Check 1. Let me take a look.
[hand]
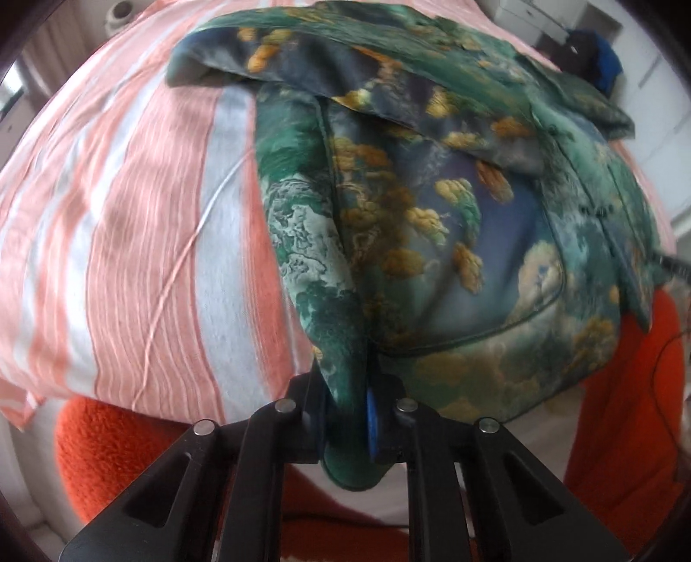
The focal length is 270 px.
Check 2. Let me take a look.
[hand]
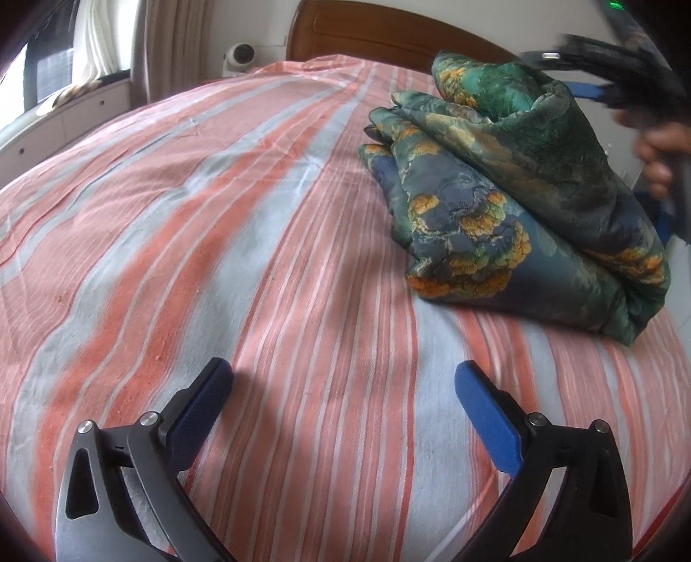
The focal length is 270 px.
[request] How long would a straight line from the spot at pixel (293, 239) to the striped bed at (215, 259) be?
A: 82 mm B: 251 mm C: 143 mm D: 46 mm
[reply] D
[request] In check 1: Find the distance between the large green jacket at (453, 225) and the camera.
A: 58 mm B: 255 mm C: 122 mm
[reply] C
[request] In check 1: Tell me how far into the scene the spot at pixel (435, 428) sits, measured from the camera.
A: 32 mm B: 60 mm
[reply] B
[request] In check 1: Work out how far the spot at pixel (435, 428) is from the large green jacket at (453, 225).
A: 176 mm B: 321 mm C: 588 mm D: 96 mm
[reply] D
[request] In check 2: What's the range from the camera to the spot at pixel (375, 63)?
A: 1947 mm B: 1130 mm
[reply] B
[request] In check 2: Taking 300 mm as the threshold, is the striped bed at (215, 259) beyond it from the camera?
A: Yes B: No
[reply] B
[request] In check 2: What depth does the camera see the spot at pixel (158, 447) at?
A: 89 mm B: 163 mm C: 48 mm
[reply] C
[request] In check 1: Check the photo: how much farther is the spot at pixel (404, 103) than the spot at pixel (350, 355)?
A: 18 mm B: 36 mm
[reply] B
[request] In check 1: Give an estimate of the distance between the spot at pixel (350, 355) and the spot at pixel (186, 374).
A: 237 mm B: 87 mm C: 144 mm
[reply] B
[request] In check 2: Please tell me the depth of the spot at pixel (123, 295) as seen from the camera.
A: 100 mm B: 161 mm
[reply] A
